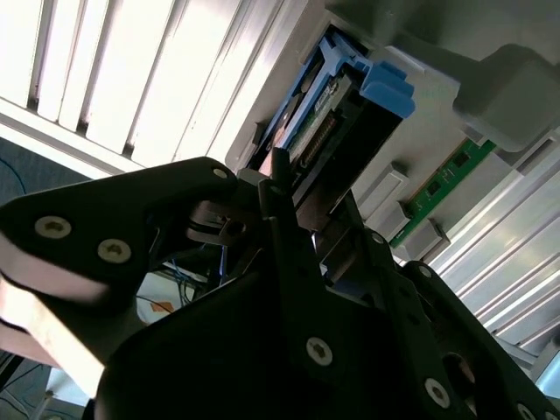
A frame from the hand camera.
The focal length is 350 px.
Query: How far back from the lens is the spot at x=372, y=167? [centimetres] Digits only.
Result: 28.1
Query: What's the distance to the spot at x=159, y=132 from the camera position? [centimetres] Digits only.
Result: 28.4
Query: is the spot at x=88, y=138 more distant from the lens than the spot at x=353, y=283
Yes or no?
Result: yes
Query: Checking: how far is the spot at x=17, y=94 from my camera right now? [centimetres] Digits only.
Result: 27.2
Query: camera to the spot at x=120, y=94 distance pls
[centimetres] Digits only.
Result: 26.8
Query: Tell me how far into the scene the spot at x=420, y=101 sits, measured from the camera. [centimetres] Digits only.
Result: 25.2
